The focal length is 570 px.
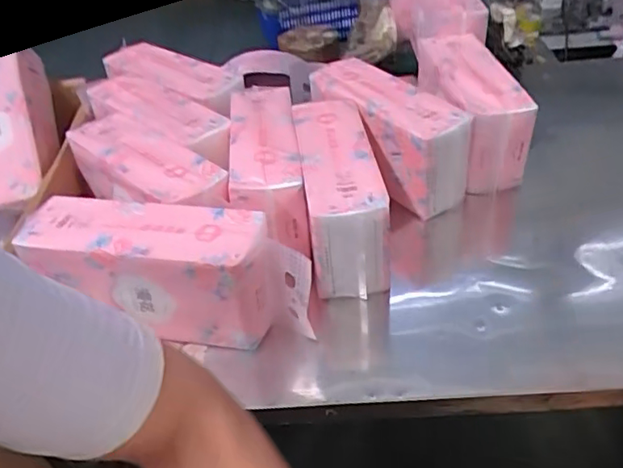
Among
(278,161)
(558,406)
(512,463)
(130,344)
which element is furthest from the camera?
(512,463)

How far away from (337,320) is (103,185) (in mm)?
347

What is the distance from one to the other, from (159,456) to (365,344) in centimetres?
35.9

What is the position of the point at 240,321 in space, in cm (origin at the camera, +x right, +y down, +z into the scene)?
(-7.3, 9.1, 59.1)

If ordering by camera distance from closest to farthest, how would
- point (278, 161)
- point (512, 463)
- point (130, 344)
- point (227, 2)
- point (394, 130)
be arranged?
point (130, 344) < point (278, 161) < point (394, 130) < point (512, 463) < point (227, 2)

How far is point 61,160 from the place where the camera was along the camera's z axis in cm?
76.3

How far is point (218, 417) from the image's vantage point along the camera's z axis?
34.1 centimetres

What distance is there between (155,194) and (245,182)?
100 millimetres

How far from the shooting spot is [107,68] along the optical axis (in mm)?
883

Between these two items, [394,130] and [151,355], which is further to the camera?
[394,130]

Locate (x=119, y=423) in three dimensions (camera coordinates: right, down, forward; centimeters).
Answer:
(-10.5, 10.3, 31.0)

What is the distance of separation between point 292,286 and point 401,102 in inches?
12.72

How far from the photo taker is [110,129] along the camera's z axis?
0.743 meters

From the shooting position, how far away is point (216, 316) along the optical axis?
591 mm

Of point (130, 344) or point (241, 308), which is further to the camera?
point (241, 308)

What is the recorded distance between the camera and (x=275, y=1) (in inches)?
81.77

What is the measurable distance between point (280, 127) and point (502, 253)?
371mm

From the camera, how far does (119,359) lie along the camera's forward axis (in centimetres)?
30.7

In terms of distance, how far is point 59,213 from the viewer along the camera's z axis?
0.613 meters

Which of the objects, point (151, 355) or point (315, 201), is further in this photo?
point (315, 201)

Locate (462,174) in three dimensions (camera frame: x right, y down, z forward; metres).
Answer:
(0.204, -0.080, 0.770)

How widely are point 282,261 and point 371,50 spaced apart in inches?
25.56

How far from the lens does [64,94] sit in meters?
0.871
